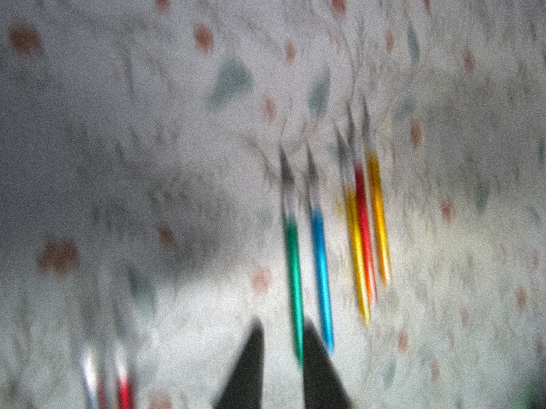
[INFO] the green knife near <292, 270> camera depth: 14.6 cm.
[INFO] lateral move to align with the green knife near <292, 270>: 0.9 cm to the right.
